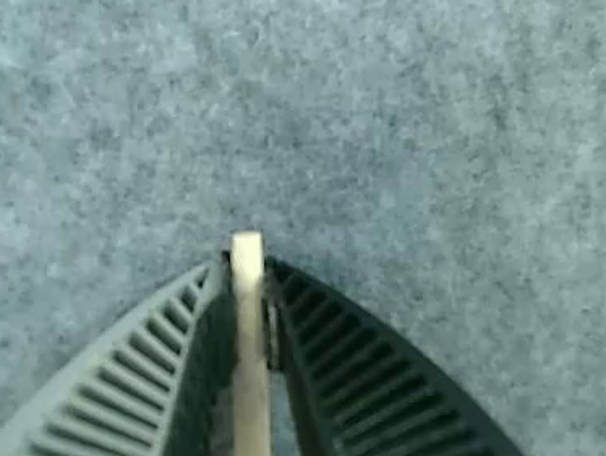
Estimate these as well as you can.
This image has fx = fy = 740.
From where this photo was taken, how far away is the spot at <428, 68>?
About 12 cm

Determine whether the spot at <75, 174> is positioned farther from the camera than the spot at <551, 411>. Answer yes or no.
No

How much distance lies between the spot at <551, 411> and the spot at <428, 68>, point to point?
About 7 cm

If I'm looking through this camera, how far away is the spot at <274, 236>?
About 12 cm

If you stretched a string from the spot at <75, 174> straight to the spot at <379, 309>, how long would it be?
About 5 cm

